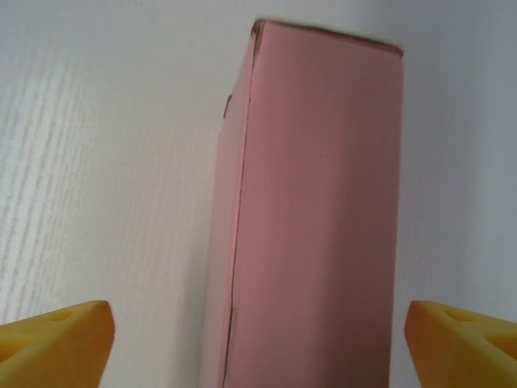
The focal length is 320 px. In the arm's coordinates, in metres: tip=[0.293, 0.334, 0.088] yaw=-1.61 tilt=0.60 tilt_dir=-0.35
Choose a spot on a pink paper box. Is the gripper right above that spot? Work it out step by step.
Pink paper box: pixel (304, 238)
Where the gripper would land: (263, 313)
Offset right in the picture ~ 0.004 m
Offset up in the picture ~ 0.023 m
Picture right, in the arm's axes = (cos(yaw), sin(yaw)) = (cos(-1.61), sin(-1.61)) = (-0.039, -0.999)
Picture up, in the arm's axes = (-sin(yaw), cos(yaw)) = (0.999, -0.039)
Move = offset right * picture right + offset up * picture up = 0.004 * (-0.039, -0.999) + 0.023 * (0.999, -0.039) = (0.023, -0.005) m
New position = tip + move = (0.293, 0.334) + (0.023, -0.005) = (0.316, 0.329) m
Distance to move = sqrt(0.023**2 + (-0.005)**2) = 0.024 m
Lined up (within 0.02 m)? 0.024 >= 0.02, so no
